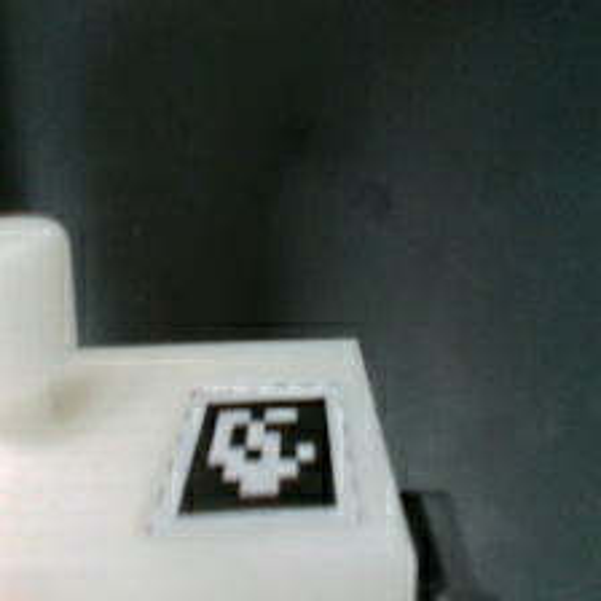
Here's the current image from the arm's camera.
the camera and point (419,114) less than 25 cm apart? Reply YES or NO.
YES.
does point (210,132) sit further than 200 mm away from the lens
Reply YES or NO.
NO.
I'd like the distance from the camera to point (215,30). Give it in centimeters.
~12.3 cm.
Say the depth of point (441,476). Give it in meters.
~0.146 m.
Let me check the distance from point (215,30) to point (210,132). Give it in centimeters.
~1.6 cm.
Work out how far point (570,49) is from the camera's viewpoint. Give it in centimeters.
~12.5 cm.
